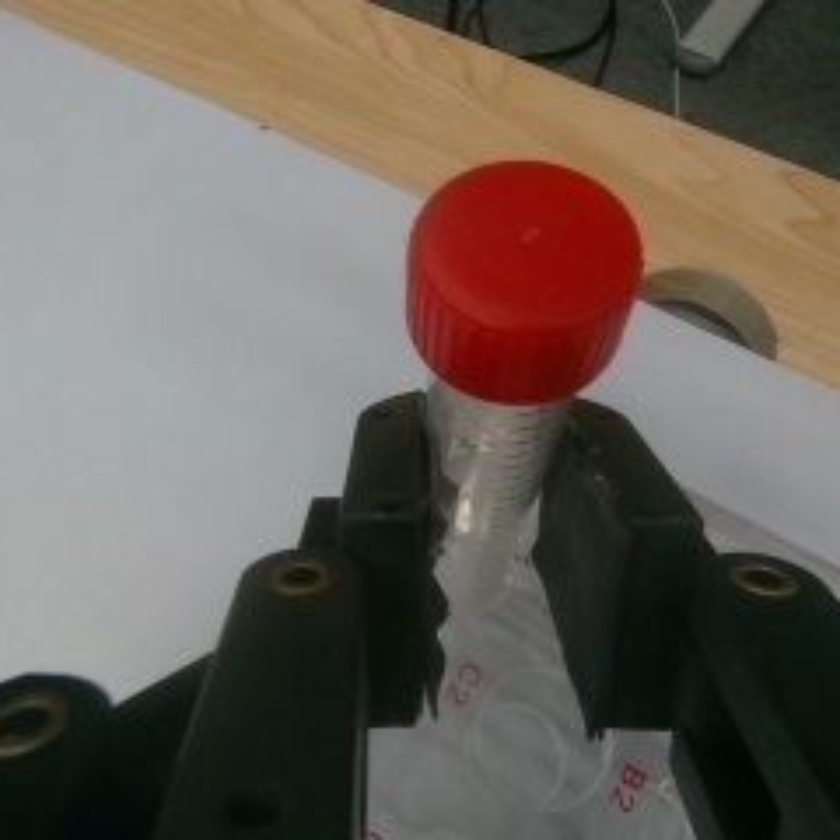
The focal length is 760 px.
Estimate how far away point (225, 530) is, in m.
0.19
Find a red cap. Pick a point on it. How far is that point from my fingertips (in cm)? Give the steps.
Where the fingertips would meet: at (472, 463), depth ≈ 11.2 cm
Red cap: at (523, 250), depth ≈ 5.4 cm
Forward = object depth - fingertip depth = 5.4 - 11.2 = -5.8 cm
Right of the fingertips ≈ -0.1 cm
Down from the fingertips ≈ -1.9 cm
Distance = √(forward² + right² + down²) = √((-5.8)² + (-0.1)² + (-1.9)²) = 6.1 cm
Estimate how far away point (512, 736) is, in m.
0.16
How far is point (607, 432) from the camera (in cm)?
9.1
